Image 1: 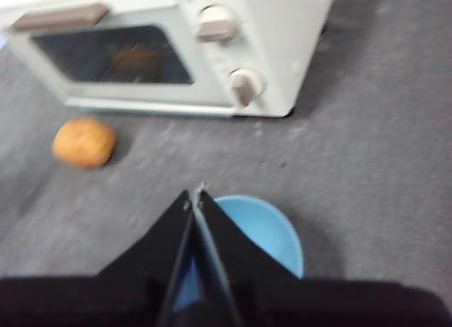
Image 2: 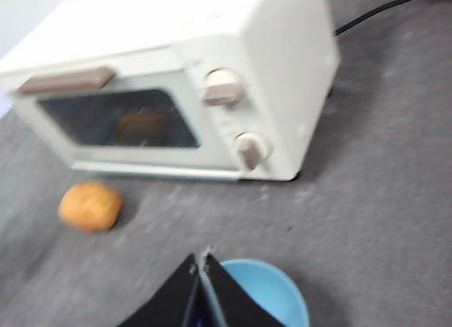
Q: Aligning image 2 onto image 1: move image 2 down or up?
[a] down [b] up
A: [b]
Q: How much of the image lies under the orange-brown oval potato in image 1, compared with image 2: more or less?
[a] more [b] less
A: [a]
